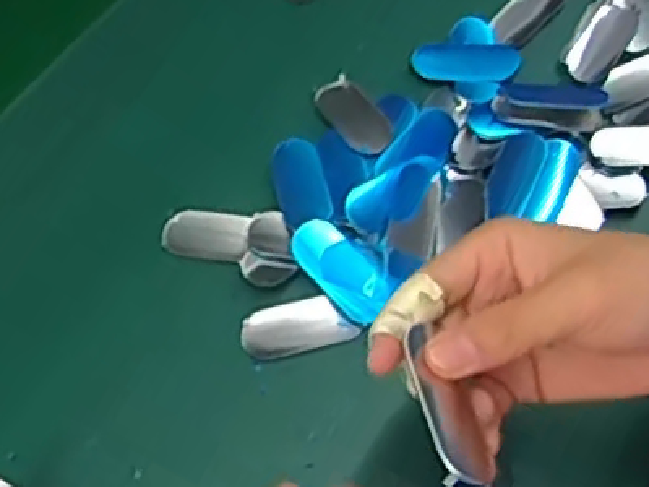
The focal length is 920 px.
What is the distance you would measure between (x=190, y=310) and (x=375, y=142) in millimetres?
127

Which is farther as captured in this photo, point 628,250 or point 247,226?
point 247,226

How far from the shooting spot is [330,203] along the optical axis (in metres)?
0.461

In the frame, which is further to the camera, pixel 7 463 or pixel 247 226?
pixel 247 226

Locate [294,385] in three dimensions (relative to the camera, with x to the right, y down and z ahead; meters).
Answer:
(-0.014, 0.066, 0.432)

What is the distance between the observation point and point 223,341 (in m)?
0.438

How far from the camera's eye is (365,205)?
45.0 cm

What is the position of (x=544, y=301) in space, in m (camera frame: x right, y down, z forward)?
(0.073, 0.019, 0.303)

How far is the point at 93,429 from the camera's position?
1.383 ft

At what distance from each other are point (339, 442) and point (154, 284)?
11.7 cm

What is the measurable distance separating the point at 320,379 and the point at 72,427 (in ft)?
0.368

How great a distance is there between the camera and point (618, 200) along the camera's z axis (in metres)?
0.457

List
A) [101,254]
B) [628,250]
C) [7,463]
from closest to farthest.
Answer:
[628,250]
[7,463]
[101,254]

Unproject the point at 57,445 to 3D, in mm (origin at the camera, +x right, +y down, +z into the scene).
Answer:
(-117, 89, 417)

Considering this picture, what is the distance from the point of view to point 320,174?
47.2cm

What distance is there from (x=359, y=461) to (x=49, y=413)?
139 mm

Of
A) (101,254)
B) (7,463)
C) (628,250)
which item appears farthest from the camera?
(101,254)

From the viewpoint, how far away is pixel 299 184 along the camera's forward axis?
0.471 m

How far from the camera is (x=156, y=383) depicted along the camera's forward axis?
0.430m

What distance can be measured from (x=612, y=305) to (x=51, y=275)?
26.6 centimetres

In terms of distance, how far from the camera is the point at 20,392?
418 mm

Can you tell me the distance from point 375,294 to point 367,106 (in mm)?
110

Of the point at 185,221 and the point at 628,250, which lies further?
the point at 185,221
